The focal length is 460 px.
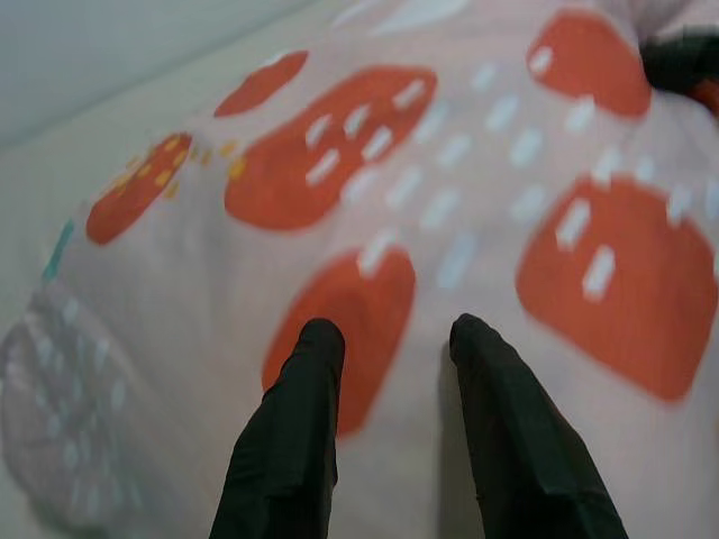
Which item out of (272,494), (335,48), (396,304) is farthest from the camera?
(335,48)

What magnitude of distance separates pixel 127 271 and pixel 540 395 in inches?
6.41

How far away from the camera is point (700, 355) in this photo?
11.6 centimetres

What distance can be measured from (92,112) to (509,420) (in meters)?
0.939

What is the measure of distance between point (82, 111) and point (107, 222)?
2.509 feet

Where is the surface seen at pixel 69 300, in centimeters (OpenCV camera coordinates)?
(-12.7, 1.4, 19.7)

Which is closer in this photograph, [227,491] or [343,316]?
[227,491]

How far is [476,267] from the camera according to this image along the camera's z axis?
5.05 inches

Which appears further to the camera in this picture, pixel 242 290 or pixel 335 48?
pixel 335 48

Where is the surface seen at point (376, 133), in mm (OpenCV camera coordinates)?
(5, -47, 157)

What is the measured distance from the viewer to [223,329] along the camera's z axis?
0.478 feet

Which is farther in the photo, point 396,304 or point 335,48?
point 335,48

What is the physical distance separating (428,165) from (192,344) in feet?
0.315

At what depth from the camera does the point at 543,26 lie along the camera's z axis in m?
0.170

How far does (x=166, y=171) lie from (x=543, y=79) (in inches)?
5.87

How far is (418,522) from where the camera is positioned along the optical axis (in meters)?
0.101

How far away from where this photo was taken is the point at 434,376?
116mm

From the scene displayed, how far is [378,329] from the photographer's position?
123 millimetres

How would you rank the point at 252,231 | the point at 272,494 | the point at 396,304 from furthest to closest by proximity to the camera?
the point at 252,231, the point at 396,304, the point at 272,494

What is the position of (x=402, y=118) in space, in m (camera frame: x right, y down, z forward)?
(0.014, -0.052, 0.158)

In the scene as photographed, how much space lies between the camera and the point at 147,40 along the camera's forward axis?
0.801m

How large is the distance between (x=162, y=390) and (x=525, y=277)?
0.119 m

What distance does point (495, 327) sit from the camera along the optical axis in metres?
0.119
